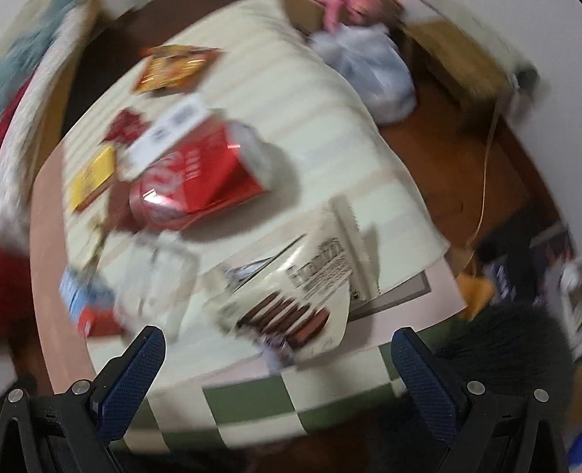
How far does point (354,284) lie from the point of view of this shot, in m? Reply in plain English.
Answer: The camera is 0.173 m from point (354,284).
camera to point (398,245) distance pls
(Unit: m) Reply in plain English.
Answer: 0.195 m.
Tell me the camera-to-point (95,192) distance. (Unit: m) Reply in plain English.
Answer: Its depth is about 0.288 m.
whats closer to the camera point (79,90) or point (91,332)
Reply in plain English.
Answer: Point (91,332).
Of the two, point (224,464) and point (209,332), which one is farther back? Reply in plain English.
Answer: Point (224,464) is the more distant one.
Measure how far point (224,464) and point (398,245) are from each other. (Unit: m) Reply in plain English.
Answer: Roughly 0.500 m.
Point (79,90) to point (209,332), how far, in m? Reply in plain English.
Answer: 2.020 m
